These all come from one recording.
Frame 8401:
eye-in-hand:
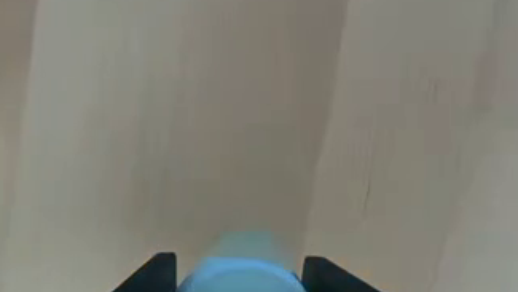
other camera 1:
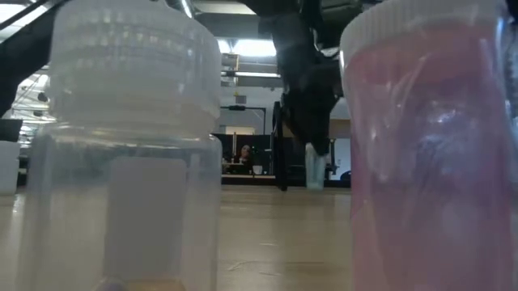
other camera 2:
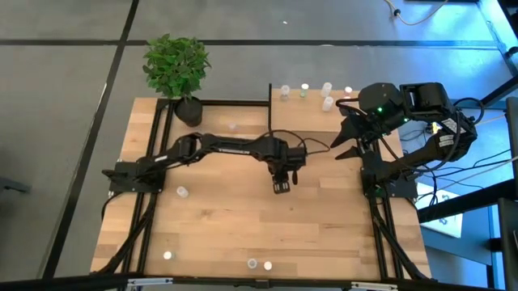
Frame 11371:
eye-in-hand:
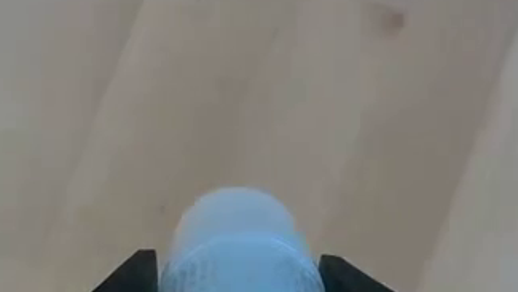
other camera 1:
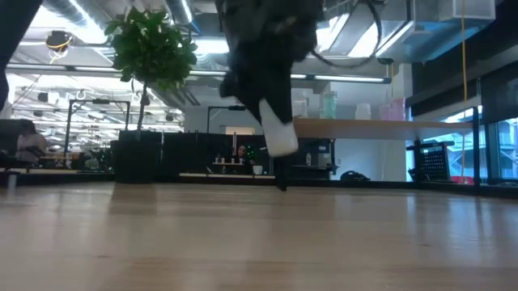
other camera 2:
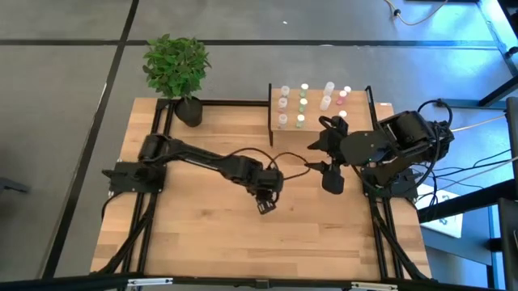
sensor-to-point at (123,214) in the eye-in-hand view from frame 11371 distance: 18.6 centimetres
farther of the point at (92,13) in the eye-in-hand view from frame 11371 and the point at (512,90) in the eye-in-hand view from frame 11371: The point at (512,90) in the eye-in-hand view from frame 11371
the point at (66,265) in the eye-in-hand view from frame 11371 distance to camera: 18.0 centimetres
